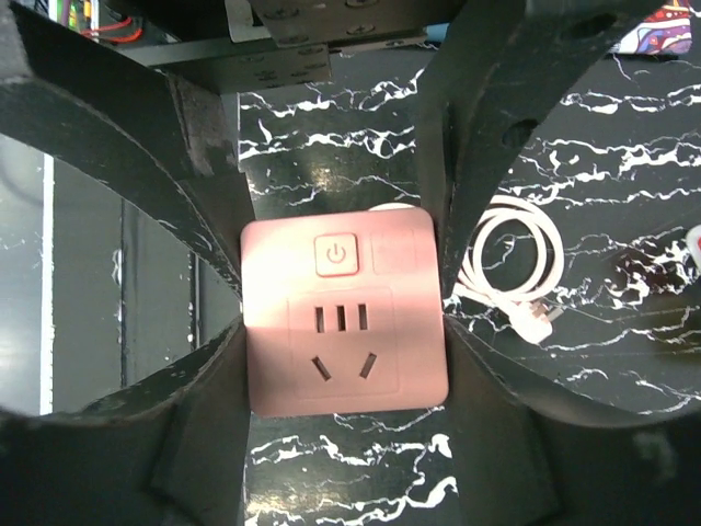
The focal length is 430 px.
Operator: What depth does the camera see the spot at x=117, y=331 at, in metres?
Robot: 0.374 metres
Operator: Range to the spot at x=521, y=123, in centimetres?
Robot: 9.2 centimetres
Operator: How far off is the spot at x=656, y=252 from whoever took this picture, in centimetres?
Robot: 42.0 centimetres
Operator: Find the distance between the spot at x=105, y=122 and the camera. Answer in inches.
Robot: 3.1 inches
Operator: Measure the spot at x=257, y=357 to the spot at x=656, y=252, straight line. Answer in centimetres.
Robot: 44.1 centimetres
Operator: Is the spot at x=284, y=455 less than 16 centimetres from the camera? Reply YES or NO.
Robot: NO
